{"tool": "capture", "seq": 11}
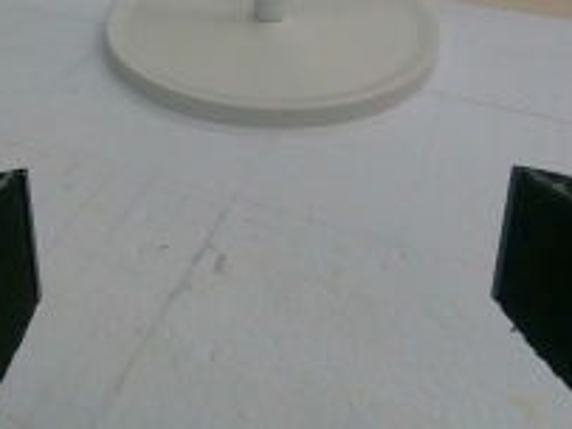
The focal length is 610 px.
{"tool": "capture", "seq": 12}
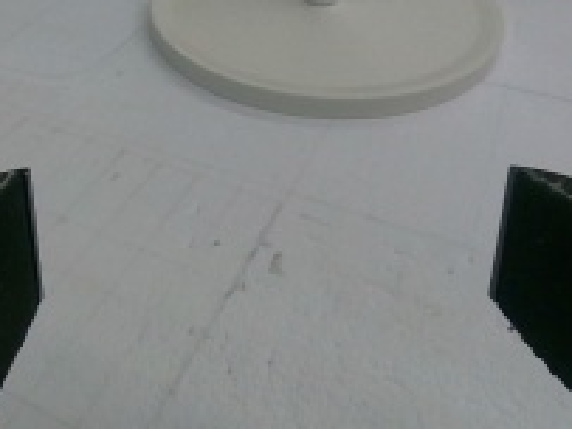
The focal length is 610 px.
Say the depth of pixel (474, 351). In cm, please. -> 21.6 cm
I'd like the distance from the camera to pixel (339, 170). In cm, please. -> 27.6 cm
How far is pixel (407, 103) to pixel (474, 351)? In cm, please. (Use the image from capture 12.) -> 13.4 cm
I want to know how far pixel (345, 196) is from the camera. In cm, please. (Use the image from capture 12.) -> 26.4 cm
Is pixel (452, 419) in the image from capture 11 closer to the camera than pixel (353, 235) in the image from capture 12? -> yes
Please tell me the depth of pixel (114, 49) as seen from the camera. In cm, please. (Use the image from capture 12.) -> 33.6 cm
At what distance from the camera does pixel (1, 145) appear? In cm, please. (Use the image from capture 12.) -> 27.1 cm
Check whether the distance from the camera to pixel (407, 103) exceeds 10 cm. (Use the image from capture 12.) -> yes
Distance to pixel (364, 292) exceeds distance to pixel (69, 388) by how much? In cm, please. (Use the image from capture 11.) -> 4.2 cm
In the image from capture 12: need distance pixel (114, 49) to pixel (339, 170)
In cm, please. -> 15.5 cm
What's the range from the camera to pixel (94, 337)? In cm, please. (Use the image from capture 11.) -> 21.4 cm
